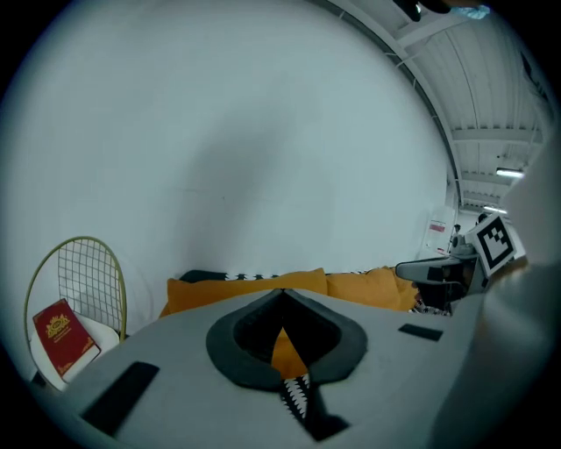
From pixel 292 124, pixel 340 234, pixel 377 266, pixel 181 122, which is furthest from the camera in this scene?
pixel 377 266

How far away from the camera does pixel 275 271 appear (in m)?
0.544

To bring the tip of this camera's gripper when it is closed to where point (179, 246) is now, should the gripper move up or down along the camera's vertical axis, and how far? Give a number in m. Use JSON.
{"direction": "down", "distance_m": 0.037}

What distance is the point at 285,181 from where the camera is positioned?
49.7 cm

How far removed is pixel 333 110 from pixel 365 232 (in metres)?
0.674

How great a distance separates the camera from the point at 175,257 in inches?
15.78

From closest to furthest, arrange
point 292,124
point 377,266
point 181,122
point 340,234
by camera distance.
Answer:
point 181,122
point 292,124
point 340,234
point 377,266

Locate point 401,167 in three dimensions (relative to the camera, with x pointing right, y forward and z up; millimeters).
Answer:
(876, 743, 405)

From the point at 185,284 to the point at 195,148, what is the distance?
44.5 centimetres

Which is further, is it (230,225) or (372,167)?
(372,167)

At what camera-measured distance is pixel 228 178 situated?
428mm

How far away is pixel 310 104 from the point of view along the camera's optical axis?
18.53 inches

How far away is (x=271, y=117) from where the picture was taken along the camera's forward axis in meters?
0.433

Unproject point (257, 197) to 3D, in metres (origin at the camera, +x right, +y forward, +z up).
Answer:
(-0.091, 0.473, 0.088)

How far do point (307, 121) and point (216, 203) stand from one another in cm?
49.4

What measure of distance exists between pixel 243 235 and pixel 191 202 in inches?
8.56

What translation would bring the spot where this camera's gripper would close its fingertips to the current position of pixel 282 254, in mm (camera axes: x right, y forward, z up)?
(-6, 433, -84)

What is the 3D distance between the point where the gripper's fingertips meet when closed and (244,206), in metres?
0.396

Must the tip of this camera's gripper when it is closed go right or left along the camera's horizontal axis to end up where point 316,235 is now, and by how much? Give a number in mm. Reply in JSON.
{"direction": "right", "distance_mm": 148}

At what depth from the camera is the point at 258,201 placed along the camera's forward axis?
0.476 meters

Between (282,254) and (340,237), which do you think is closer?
(282,254)

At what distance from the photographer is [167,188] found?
36.0 centimetres

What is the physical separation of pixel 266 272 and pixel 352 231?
483 mm

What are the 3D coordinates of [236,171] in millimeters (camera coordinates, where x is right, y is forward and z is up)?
(-160, 433, 176)

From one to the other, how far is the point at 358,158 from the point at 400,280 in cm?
74.5

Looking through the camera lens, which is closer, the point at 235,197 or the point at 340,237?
the point at 235,197

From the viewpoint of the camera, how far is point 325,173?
54.7 cm
